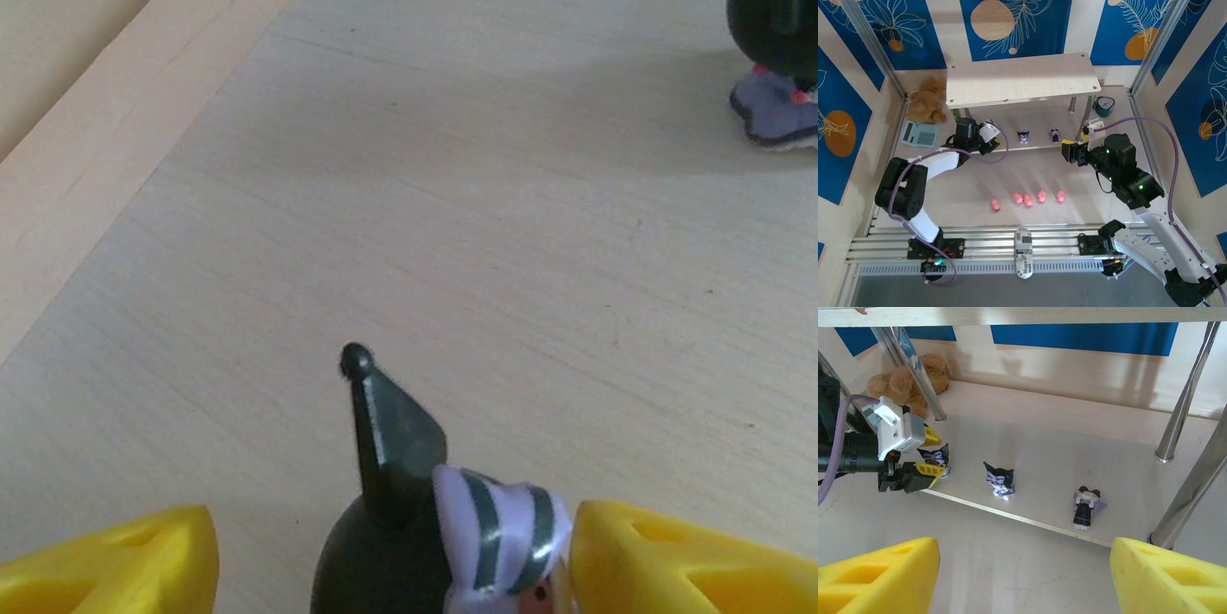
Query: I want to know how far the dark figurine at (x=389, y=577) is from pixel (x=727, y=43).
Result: 5.6 inches.
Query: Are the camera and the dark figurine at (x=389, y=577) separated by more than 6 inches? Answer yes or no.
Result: No.
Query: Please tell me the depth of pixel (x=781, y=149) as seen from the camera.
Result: 5.3 inches.
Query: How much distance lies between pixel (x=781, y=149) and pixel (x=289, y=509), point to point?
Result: 5.1 inches.
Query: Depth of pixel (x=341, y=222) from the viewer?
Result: 6.5 inches.
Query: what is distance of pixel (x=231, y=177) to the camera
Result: 7.4 inches.
